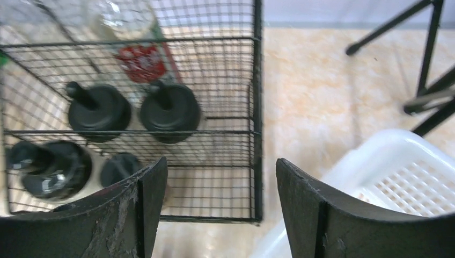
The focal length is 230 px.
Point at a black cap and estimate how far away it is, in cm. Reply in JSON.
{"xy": [100, 107], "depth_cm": 24.2}
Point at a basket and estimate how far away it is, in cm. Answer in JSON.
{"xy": [34, 69], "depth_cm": 25.0}
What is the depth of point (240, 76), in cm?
41.9
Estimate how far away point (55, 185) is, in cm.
20.8
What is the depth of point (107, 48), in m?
0.225
